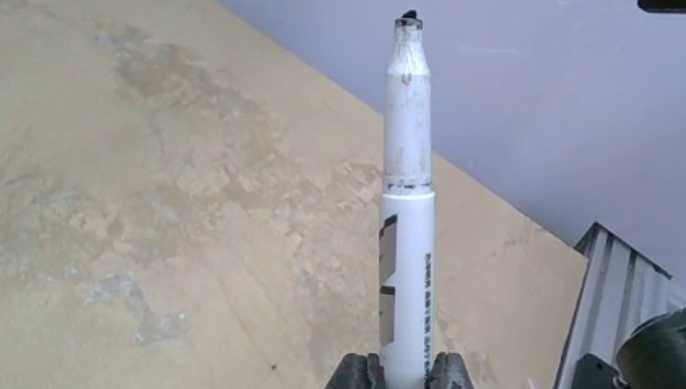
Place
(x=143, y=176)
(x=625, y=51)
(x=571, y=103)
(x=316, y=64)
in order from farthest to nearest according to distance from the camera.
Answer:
(x=316, y=64) → (x=571, y=103) → (x=625, y=51) → (x=143, y=176)

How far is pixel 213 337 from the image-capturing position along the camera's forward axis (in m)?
0.432

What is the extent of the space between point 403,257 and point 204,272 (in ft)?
1.186

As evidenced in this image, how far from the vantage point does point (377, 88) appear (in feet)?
2.391

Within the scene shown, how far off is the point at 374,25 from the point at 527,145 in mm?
191

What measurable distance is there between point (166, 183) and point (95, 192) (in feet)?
0.162

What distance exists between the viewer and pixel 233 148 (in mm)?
569

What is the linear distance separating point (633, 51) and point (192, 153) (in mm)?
386

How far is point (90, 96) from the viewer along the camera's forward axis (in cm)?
54.8

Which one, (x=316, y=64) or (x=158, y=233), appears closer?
(x=158, y=233)

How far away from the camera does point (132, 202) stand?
0.487 metres

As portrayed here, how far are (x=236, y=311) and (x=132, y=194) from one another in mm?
110

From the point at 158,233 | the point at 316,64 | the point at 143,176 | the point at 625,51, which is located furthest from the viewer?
the point at 316,64

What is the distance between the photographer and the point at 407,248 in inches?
4.77

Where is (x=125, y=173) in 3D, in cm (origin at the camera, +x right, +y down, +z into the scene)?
(-14.4, -1.3, 50.3)

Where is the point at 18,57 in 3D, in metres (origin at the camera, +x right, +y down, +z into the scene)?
(-0.228, -0.096, 0.548)

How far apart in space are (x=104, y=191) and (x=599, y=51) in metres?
0.428

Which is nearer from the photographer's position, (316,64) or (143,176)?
(143,176)

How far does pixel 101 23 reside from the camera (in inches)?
24.35

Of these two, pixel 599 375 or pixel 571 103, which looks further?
pixel 571 103

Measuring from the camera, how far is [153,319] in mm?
426

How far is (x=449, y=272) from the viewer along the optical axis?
1.860ft

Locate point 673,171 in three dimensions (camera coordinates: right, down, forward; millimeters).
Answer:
(317, -23, 637)
